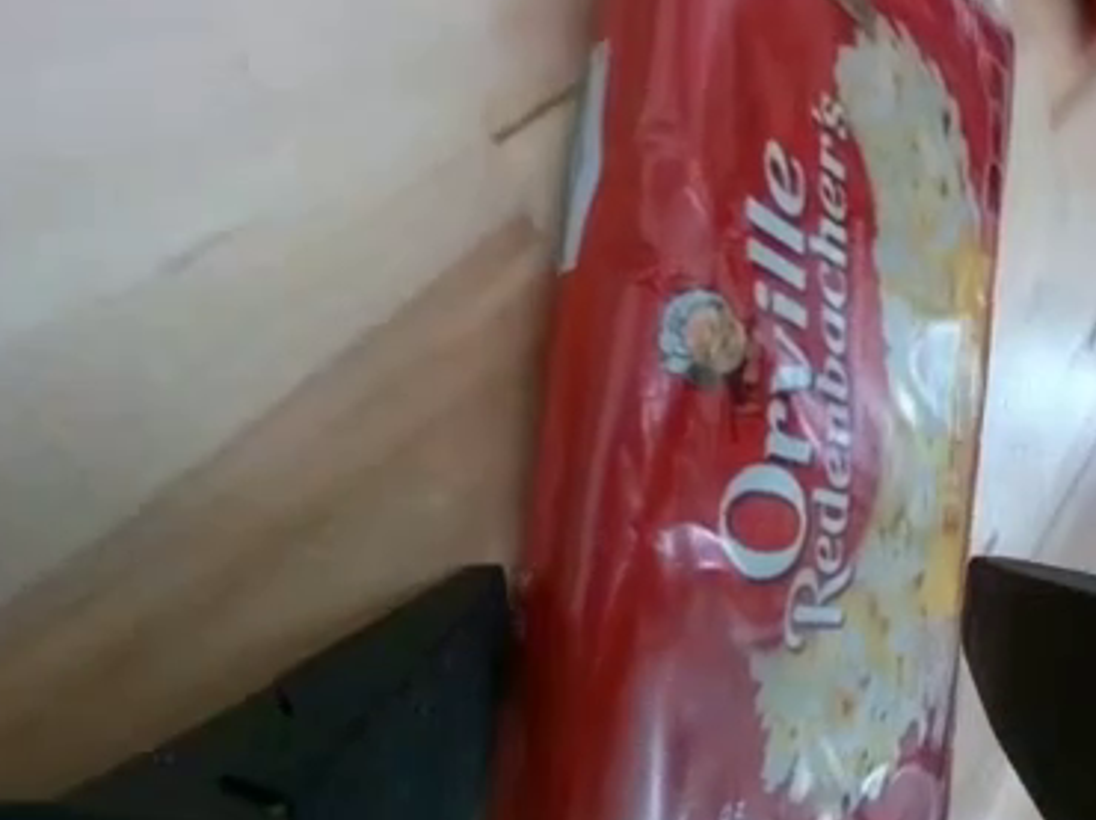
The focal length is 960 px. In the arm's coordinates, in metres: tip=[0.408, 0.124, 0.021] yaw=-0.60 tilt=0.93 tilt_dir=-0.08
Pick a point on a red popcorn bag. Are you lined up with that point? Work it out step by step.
Red popcorn bag: at (762, 492)
Spot straight below the gripper: (715, 610)
Offset right in the image ~ 0.008 m
Offset up in the image ~ 0.014 m
Image right, in the arm's axes = (cos(yaw), sin(yaw)) = (cos(-0.60), sin(-0.60)) = (0.825, -0.565)
Image up, in the arm's axes = (-sin(yaw), cos(yaw)) = (0.565, 0.825)
Move = offset right * image right + offset up * image up = 0.008 * (0.825, -0.565) + 0.014 * (0.565, 0.825) = (0.015, 0.007) m
Goal = tip + move = (0.408, 0.124) + (0.015, 0.007) = (0.423, 0.131) m
Distance to move = sqrt(0.015**2 + 0.007**2) = 0.017 m
Lined up (within 0.02 m)? 0.017 < 0.02, so yes
